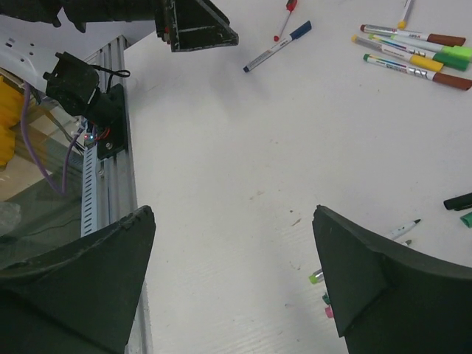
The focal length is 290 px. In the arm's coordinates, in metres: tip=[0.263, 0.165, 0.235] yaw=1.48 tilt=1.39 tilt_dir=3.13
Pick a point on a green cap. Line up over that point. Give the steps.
Green cap: at (450, 60)
Going straight down, the gripper lands at: (309, 278)
Gap right in the picture: about 0.210 m
Gap up in the picture: about 0.251 m
Picture right, in the arm's axes = (cos(yaw), sin(yaw)) = (cos(1.48), sin(1.48)) = (0.091, 0.996)
Picture up, in the arm's axes = (-sin(yaw), cos(yaw)) = (-0.996, 0.091)
Move = gap right * picture right + gap up * picture up = 0.210 * (0.091, 0.996) + 0.251 * (-0.996, 0.091) = (-0.231, 0.232) m
Goal = tip + move = (0.263, 0.165) + (-0.231, 0.232) = (0.032, 0.397) m
Length of the move = sqrt((-0.231)^2 + 0.232^2) = 0.327 m
Lined up already (within 0.02 m)? 0.327 >= 0.02, so no
